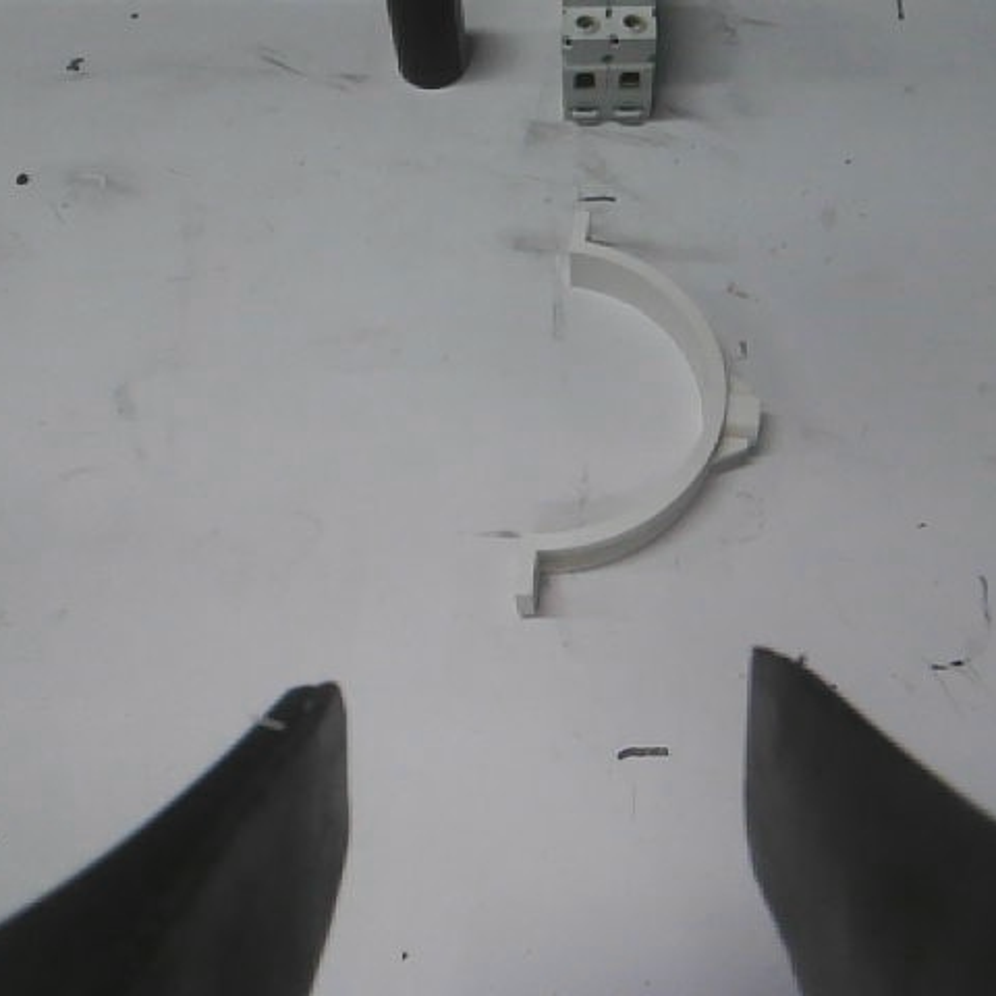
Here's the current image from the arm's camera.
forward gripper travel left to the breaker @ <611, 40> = 32.1 centimetres
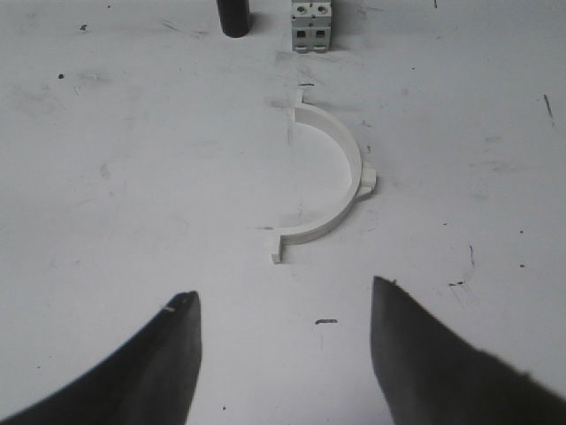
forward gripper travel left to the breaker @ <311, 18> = 32.1 centimetres
